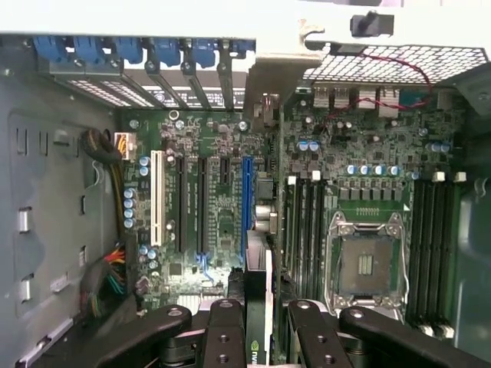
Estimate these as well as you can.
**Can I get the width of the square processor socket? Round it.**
Approx. 0.05 m.

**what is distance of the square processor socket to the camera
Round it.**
Approx. 0.29 m.

